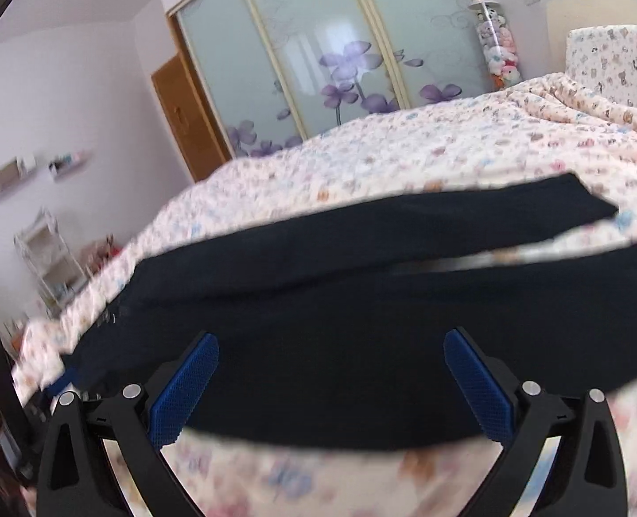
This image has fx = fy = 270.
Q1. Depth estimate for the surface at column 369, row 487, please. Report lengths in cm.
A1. 11.9

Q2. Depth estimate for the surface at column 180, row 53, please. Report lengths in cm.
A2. 176.2

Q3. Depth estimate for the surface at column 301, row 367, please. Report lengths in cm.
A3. 21.6

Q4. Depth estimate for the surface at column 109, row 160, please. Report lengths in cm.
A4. 209.3

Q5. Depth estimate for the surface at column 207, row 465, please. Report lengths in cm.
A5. 15.5

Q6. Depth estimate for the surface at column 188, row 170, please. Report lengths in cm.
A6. 322.7

